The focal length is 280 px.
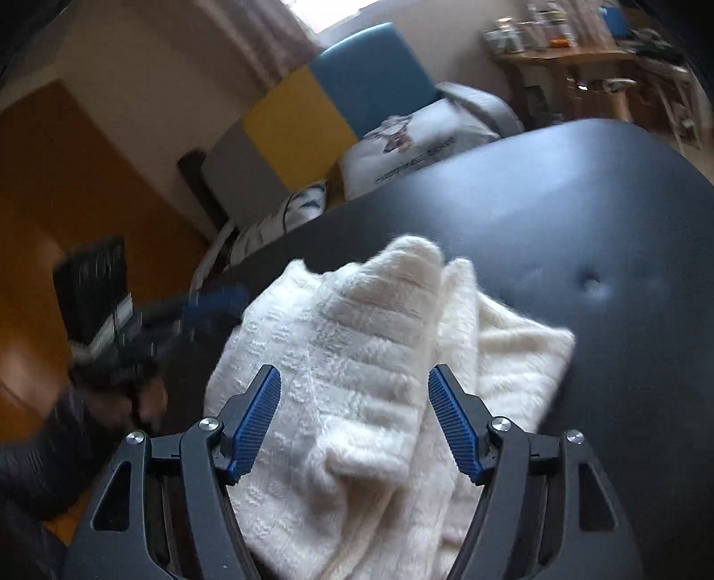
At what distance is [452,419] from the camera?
0.089 metres

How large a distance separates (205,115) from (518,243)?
1517 mm

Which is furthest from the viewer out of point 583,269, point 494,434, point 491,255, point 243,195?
point 243,195

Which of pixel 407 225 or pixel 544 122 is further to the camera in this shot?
pixel 544 122

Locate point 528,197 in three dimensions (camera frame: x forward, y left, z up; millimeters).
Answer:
(270, -216, 125)

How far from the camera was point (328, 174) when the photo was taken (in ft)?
3.367

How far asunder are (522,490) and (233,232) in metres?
1.438

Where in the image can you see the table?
(602, 200)

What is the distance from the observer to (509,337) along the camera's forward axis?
0.188 meters

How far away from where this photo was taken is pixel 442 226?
0.332m

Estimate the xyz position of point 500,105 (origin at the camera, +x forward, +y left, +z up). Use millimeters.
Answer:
(470, -363, 473)

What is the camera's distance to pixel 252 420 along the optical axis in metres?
0.086

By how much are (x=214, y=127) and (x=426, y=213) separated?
134.1 centimetres

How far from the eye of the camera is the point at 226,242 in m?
1.234

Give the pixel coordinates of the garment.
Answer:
[357,339]

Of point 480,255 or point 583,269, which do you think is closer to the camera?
point 583,269

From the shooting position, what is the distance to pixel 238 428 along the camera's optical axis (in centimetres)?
7.7

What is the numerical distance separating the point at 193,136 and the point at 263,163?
570 mm

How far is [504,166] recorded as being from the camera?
1.080ft
